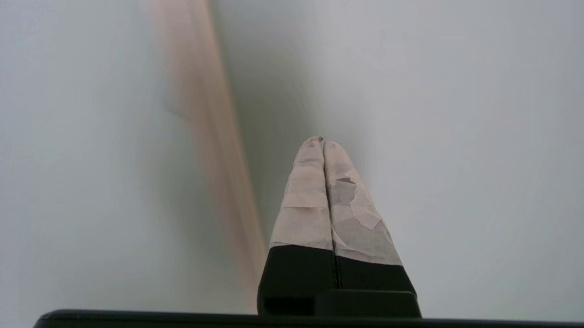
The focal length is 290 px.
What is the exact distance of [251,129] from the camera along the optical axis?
0.170 meters

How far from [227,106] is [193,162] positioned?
3.8cm

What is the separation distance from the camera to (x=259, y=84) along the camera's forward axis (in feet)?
0.524

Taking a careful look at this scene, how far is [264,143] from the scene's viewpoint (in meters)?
0.174

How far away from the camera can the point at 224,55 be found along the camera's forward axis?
15.3 centimetres

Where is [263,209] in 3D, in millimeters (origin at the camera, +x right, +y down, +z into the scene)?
(-19, 28, 187)

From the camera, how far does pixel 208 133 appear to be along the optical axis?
0.539ft

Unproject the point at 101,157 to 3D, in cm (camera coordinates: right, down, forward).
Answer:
(-10.8, -0.4, 16.3)

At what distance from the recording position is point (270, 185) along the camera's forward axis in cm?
18.3

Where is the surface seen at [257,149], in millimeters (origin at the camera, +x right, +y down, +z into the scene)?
(-22, -9, 175)

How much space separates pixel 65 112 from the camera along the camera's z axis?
151mm

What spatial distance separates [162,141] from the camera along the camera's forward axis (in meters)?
0.163

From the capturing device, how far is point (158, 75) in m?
0.150

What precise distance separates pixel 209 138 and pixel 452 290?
22.5 cm
